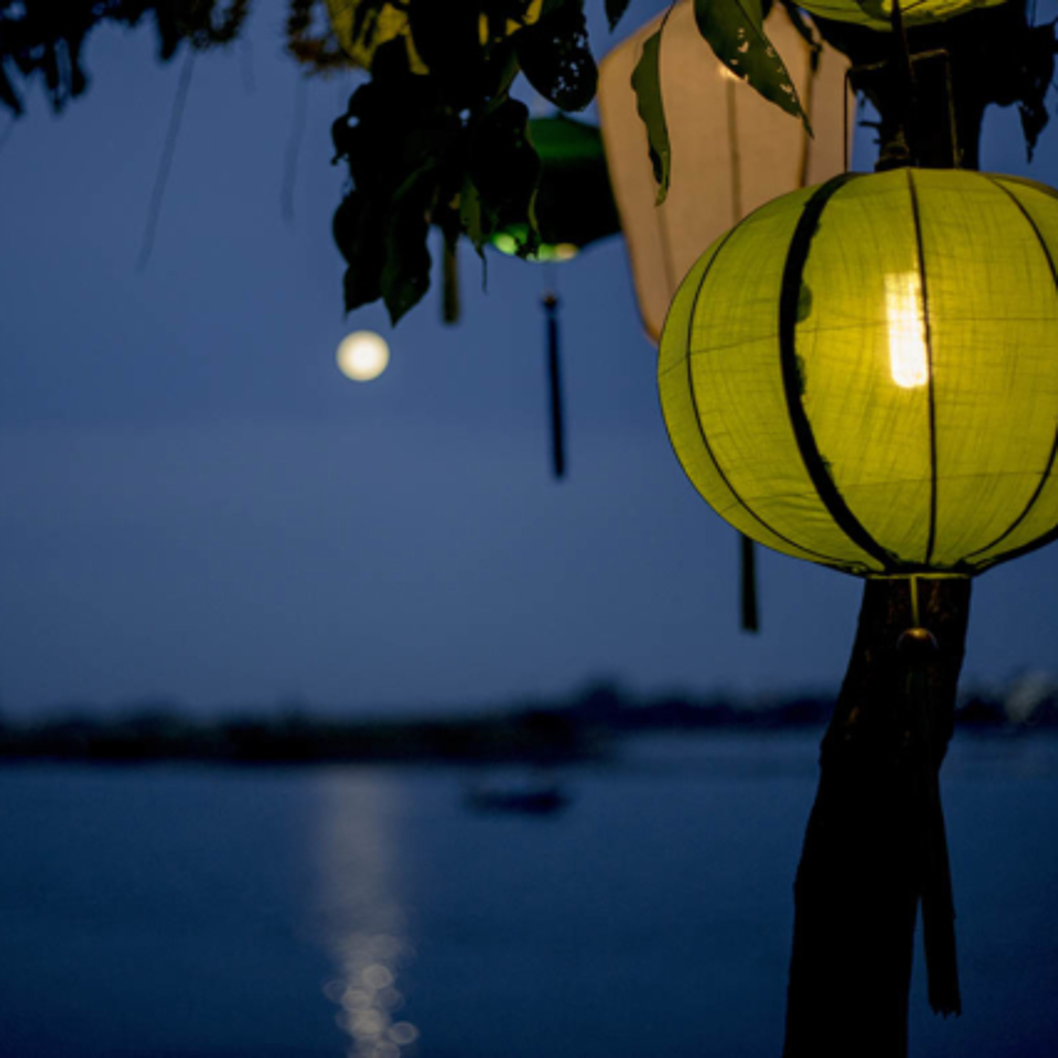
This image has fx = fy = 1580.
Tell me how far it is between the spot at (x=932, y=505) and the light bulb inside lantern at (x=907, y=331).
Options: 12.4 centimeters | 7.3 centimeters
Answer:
12.4 centimeters
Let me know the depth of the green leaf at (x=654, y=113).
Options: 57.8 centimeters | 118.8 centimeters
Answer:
118.8 centimeters
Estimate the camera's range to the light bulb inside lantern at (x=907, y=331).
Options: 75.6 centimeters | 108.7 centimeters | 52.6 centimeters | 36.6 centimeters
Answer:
108.7 centimeters
